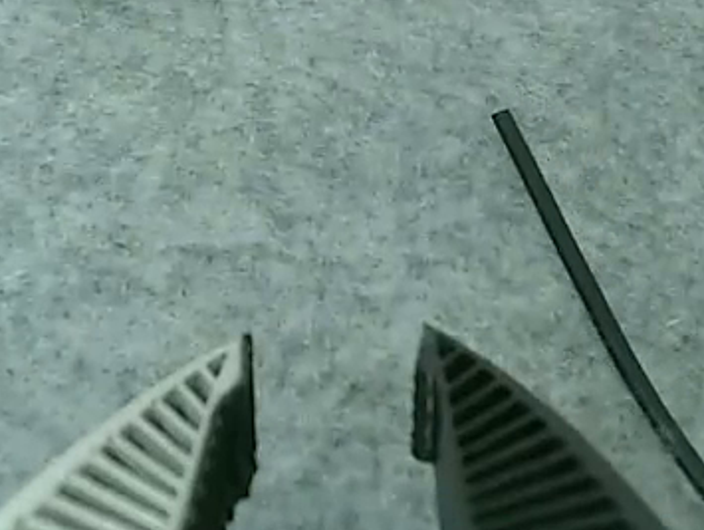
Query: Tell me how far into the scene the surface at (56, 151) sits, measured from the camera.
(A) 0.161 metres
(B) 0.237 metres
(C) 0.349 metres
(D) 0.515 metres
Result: (B)
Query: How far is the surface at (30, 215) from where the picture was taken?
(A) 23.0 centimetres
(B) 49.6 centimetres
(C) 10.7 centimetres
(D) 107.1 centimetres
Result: (A)
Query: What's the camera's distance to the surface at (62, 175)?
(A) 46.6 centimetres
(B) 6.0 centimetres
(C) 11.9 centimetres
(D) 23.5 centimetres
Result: (D)
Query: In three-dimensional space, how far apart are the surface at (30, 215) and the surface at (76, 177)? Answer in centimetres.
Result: 1.5 centimetres.
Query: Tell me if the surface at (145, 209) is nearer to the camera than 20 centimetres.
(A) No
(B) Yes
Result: (A)
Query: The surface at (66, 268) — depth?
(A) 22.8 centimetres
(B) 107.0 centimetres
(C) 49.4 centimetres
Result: (A)
